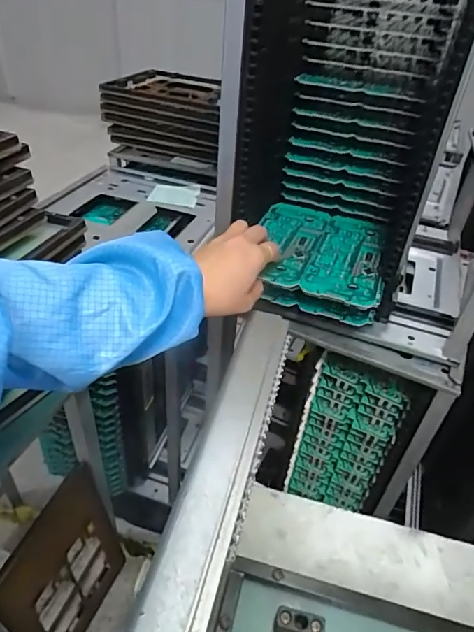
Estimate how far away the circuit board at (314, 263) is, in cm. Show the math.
Opposite edges: (259, 223), (380, 250)
True span ≈ 15.6 cm
Span in the image = √((380 − 259)² + (250 − 223)²) = 124 px
Focal length ≈ 460 px
Distance = focal length × true span ÷ span in the image = 460 × 15.6 ÷ 124 = 57.9 cm
